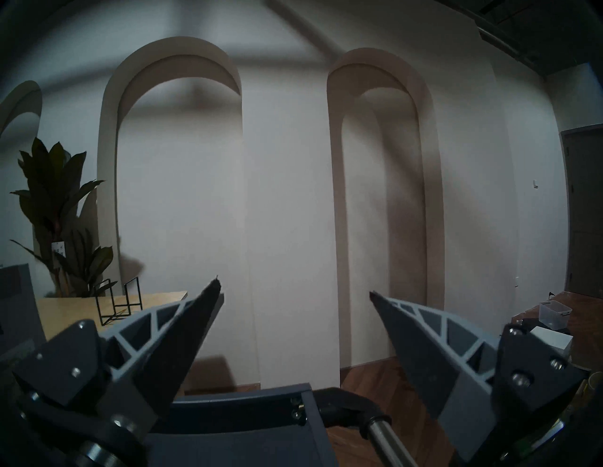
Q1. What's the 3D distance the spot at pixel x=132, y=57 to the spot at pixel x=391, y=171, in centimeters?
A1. 181.3 centimeters

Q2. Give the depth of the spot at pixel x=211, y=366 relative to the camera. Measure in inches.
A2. 54.6 inches or so.

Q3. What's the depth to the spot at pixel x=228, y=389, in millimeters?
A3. That's 1381 millimeters.

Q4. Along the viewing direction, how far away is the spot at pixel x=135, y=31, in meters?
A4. Estimated at 1.050 meters.

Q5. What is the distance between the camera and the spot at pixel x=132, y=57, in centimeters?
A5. Its depth is about 108.2 centimeters.

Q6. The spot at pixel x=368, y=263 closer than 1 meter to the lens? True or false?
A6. false

